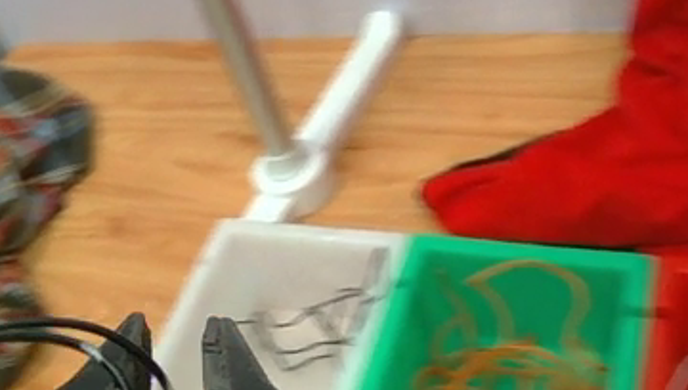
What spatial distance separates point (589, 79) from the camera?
0.64m

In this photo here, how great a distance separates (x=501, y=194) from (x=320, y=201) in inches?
5.38

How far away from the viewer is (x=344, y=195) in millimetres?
610

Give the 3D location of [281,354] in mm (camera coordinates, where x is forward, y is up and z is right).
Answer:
(517, -101, -40)

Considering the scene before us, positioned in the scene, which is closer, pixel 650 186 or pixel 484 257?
pixel 484 257

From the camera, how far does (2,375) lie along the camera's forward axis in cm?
54.2

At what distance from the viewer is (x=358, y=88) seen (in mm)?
658

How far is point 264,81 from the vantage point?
1.791 feet

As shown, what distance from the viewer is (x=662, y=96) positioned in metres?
0.52

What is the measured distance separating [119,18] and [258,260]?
1.398 feet

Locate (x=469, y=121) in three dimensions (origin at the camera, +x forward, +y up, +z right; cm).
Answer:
(63.3, 5.4, 9.0)

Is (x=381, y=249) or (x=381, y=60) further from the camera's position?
(x=381, y=60)

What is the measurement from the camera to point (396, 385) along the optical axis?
1.378ft

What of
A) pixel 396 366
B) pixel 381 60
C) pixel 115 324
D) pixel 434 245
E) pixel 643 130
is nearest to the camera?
pixel 396 366

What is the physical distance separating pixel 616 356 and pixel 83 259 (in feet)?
1.33

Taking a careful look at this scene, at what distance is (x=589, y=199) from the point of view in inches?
19.84

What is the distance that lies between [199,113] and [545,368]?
39.3 cm

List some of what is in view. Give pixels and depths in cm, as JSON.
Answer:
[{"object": "green bin", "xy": [501, 253], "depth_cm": 44.0}]
